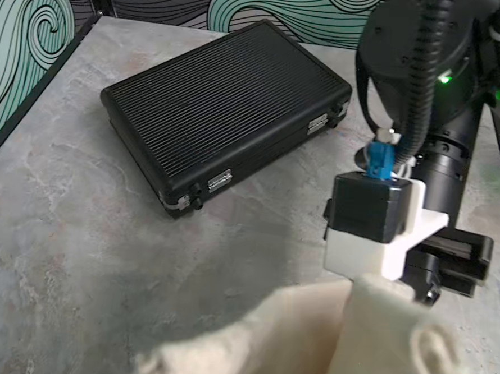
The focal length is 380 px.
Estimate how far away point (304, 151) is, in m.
0.535
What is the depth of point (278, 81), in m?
0.534
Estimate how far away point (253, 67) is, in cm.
55.3
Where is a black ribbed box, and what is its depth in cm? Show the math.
Position in the image: (210, 114)
Endpoints: (134, 159), (309, 53)
Apparent size = √((309 - 134)² + (159 - 53)²) = 205 px
True size ≈ 29.4 cm
Depth = focal length × true size / apparent size = 380 × 29.4 / 205 = 54.5 cm
